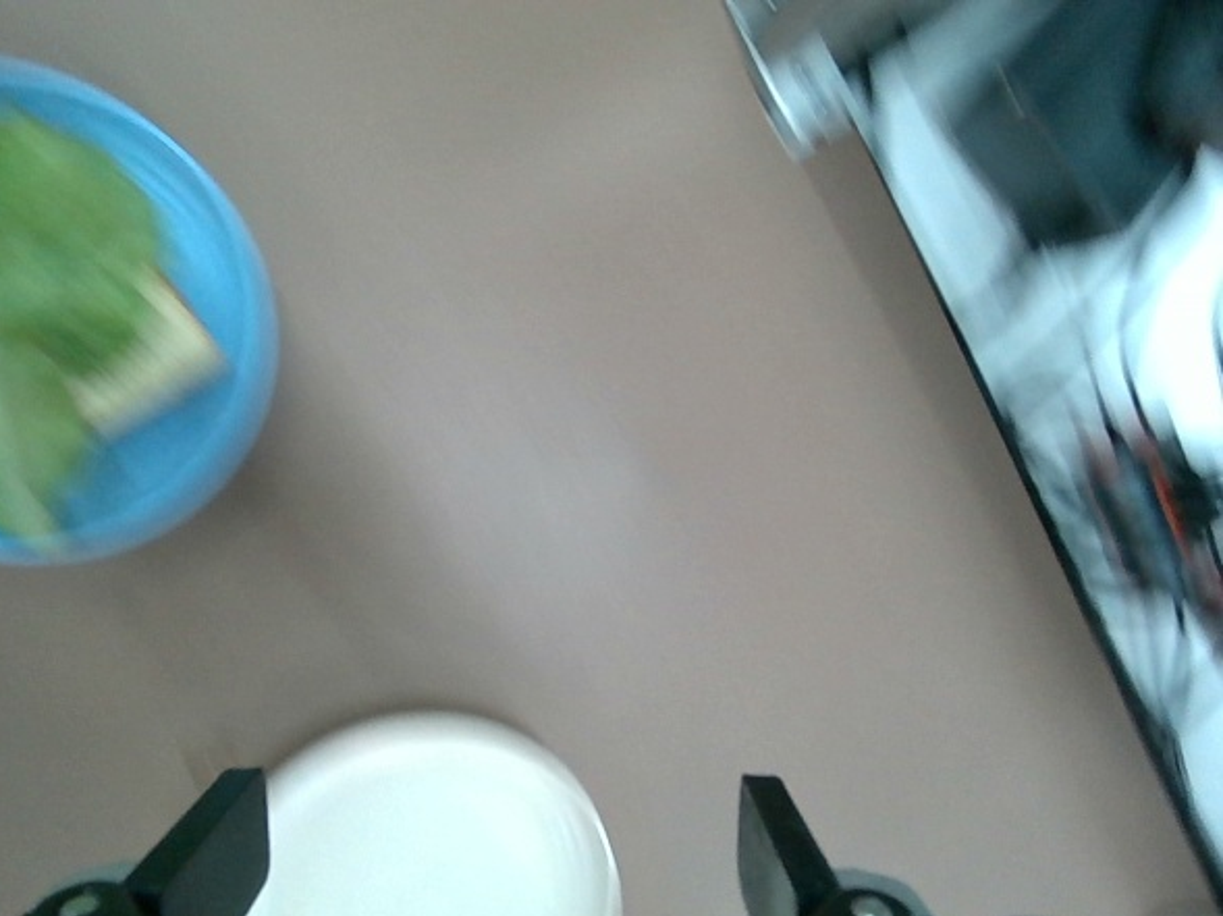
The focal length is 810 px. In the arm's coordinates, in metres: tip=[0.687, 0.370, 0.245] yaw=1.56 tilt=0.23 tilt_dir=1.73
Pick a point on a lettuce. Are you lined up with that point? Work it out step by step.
Lettuce: at (25, 237)
Where the gripper would land: (427, 583)
Error right in the picture ~ -0.161 m
Error up in the picture ~ 0.156 m
Picture right, in the arm's axes = (cos(yaw), sin(yaw)) = (cos(1.56), sin(1.56)) = (0.011, 1.000)
Picture up, in the arm's axes = (-sin(yaw), cos(yaw)) = (-1.000, 0.011)
Move = error right * picture right + error up * picture up = -0.161 * (0.011, 1.000) + 0.156 * (-1.000, 0.011) = (-0.158, -0.159) m
Target = tip + move = (0.687, 0.370) + (-0.158, -0.159) = (0.529, 0.211) m
Distance to move = sqrt((-0.158)**2 + (-0.159)**2) = 0.224 m
Lined up (within 0.02 m)? 0.224 >= 0.02, so no
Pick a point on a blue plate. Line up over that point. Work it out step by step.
Blue plate: at (154, 476)
Where the gripper would land: (427, 583)
Error right in the picture ~ -0.121 m
Error up in the picture ~ 0.058 m
Picture right, in the arm's axes = (cos(yaw), sin(yaw)) = (cos(1.56), sin(1.56)) = (0.011, 1.000)
Picture up, in the arm's axes = (-sin(yaw), cos(yaw)) = (-1.000, 0.011)
Move = error right * picture right + error up * picture up = -0.121 * (0.011, 1.000) + 0.058 * (-1.000, 0.011) = (-0.059, -0.120) m
Target = tip + move = (0.687, 0.370) + (-0.059, -0.120) = (0.628, 0.250) m
Distance to move = sqrt((-0.059)**2 + (-0.120)**2) = 0.134 m
Already lined up (within 0.02 m)? 0.134 >= 0.02, so no
